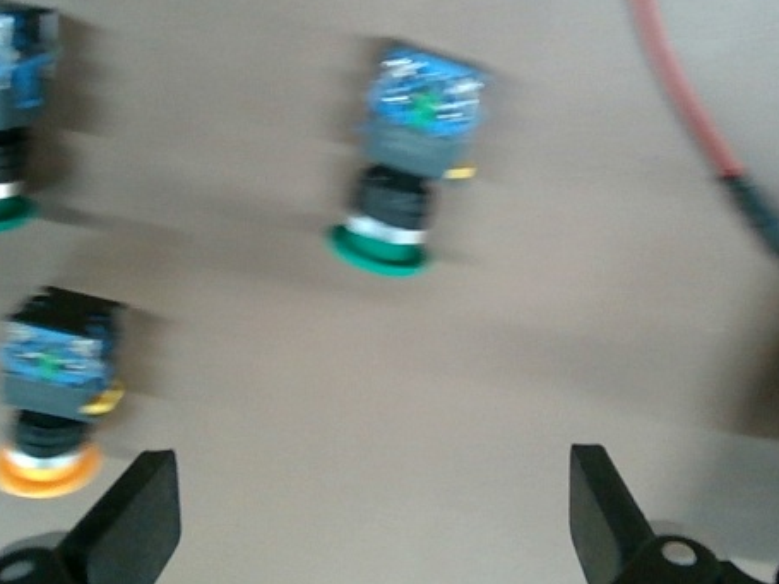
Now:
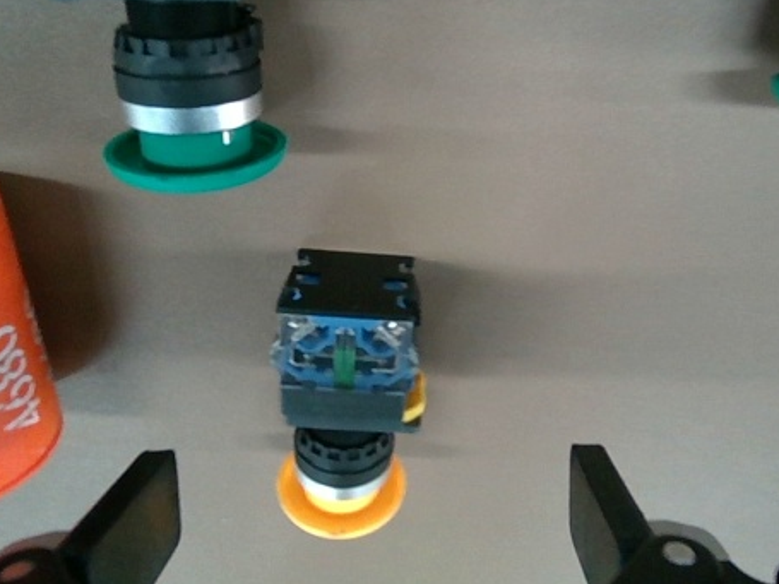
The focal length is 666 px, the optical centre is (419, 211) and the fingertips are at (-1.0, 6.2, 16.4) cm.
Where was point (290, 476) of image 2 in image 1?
out of view
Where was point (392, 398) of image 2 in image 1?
[79, 393]
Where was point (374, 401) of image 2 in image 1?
[66, 394]
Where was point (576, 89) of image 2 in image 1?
[226, 211]
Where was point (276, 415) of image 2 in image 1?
out of view
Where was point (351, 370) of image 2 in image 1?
[53, 369]
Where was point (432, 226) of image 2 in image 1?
[136, 284]
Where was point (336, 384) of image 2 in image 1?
[41, 377]
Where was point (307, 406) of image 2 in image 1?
[18, 391]
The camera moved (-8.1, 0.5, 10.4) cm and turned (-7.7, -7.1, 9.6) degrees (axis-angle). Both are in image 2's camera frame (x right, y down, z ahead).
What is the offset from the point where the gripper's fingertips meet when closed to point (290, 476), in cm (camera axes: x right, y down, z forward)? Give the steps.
Match in image 1: out of view, so can't triangulate
Depth by eye ≈ 19.7 cm
Right of the camera = (x - centre x) × depth / focal length = (290 - 419) × 19.7 / 666 = -3.8 cm
Down from the camera = (y - centre y) × depth / focal length = (476 - 211) × 19.7 / 666 = 7.8 cm
From the fingertips = (right, down, depth) - fingertips = (-3.8, 7.8, 19.7) - (-1.0, 6.2, 16.4) = (-2.8, 1.6, 3.3) cm
Between the fingers? no
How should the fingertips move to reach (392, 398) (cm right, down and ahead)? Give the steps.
Match in image 1: (79, 393)
Lens distortion: small
With the camera's turn undone = (79, 393) rotated by (7.7, 7.1, -9.6) degrees = (210, 336)
Disparity in x = 210 - 392 = -182 px
Pixels from centre = 210 - 419 = -209 px
Depth = (focal length × move right - pixels from centre × move ahead) / disparity = (666 × (-8.1) - (-209) × 10.4) / (-182) = (-5394.6 - (-2173.6)) / (-182) = -3221 / (-182) = 17.7 cm
Right of the camera = (x - centre x) × depth / focal length = (392 - 419) × 17.7 / 666 = -0.7 cm
Down from the camera = (y - centre y) × depth / focal length = (398 - 211) × 17.7 / 666 = 5.0 cm
From the fingertips = (right, down, depth) - fingertips = (-0.7, 5.0, 17.7) - (-1.0, 6.2, 16.4) = (0.3, -1.2, 1.3) cm
Between the fingers? maybe
